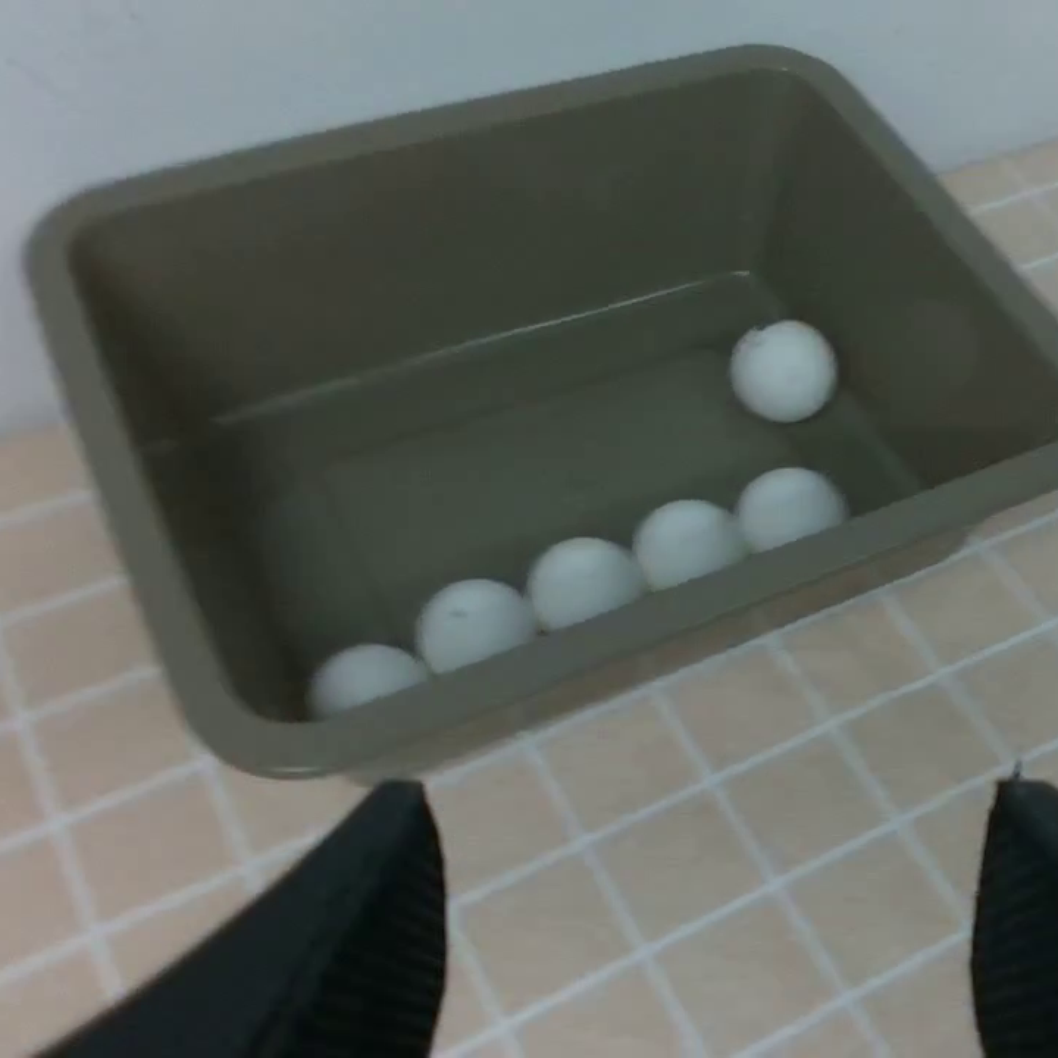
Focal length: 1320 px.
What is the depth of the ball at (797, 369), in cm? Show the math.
Physical size ≈ 4.2 cm
Edge pixels: (732, 386), (834, 360)
Size in pixels = √((834 − 732)² + (386 − 360)²) = 105 px
Depth = focal length × physical size / size in pixels = 1320 × 4.2 / 105 = 52.8 cm
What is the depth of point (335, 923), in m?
0.090
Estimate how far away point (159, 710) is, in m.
0.453
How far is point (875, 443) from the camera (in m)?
0.534
